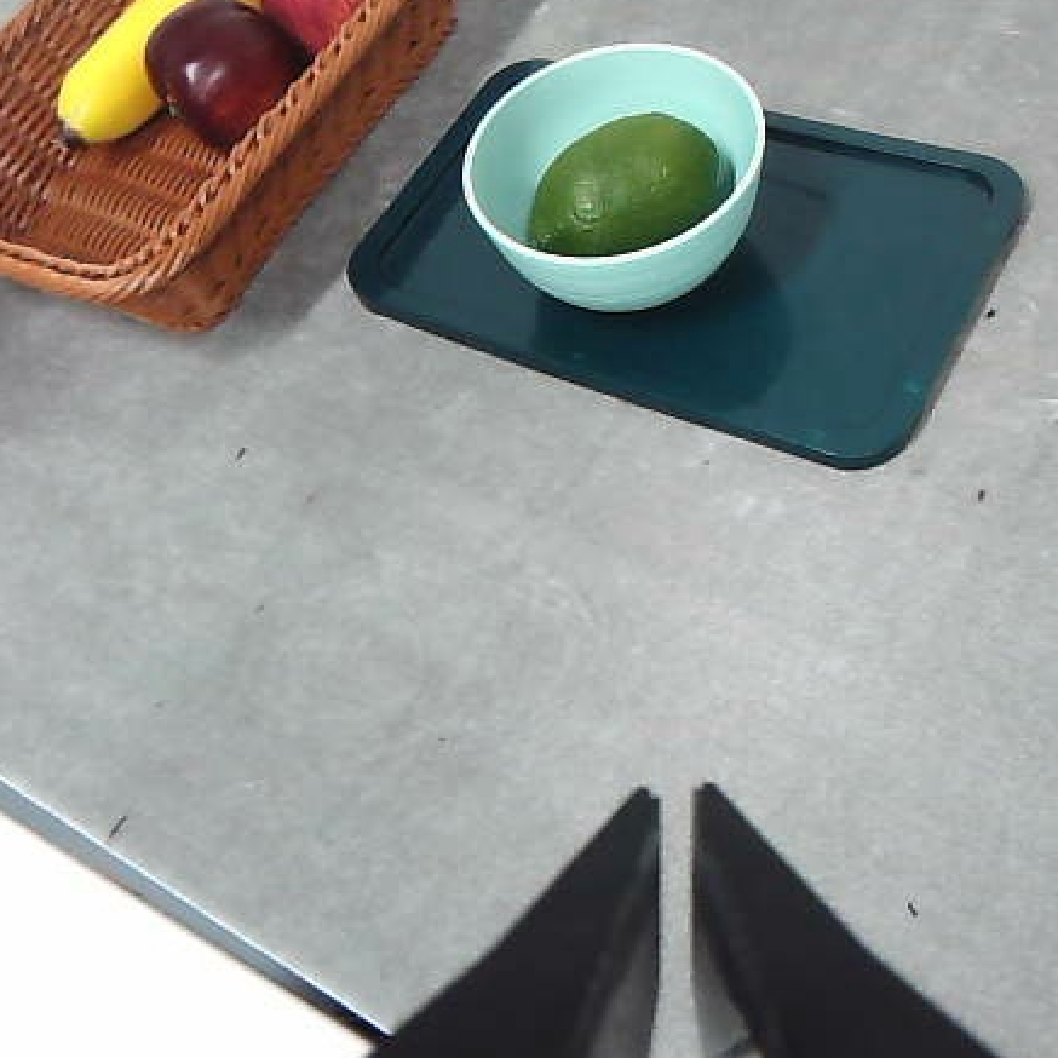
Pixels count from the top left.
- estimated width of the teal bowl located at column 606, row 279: 11.5 cm
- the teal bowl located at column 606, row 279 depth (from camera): 41.4 cm
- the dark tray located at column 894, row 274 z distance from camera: 45.2 cm
